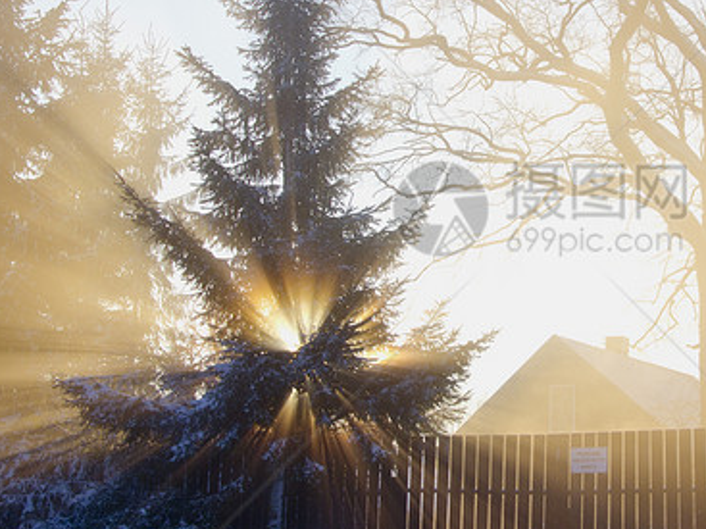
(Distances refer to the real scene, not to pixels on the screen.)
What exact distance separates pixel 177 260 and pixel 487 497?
169 inches

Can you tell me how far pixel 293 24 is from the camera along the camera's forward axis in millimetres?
13661

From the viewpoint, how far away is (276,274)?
12.7 m

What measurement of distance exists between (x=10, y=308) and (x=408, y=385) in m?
8.18

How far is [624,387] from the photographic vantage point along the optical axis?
32.3 meters

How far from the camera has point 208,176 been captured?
1311 cm

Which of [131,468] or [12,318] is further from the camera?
[12,318]

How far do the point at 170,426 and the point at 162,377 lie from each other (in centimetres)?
101

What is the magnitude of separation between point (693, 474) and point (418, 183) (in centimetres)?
822

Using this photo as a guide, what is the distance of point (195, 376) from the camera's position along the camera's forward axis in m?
12.5

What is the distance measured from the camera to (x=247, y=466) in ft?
41.8

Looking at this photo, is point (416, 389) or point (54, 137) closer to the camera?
point (416, 389)

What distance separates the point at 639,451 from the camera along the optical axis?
11.7 meters

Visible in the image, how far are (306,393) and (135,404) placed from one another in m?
1.73

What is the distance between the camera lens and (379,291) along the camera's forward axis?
12228 mm

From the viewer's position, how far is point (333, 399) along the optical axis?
1224cm

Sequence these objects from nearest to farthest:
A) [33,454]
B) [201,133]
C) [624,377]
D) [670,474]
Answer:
[670,474] → [201,133] → [33,454] → [624,377]

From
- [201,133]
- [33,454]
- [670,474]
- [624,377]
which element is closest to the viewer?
[670,474]

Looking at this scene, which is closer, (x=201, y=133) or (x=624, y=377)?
(x=201, y=133)

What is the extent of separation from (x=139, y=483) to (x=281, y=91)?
475 cm

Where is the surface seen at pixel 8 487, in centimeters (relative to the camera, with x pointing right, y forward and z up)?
(-461, 1640, -302)

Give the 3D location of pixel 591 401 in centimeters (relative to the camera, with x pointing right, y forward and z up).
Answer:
(731, 3388, -423)

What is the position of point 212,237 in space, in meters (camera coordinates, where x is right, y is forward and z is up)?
(-1.60, 13.45, 0.32)
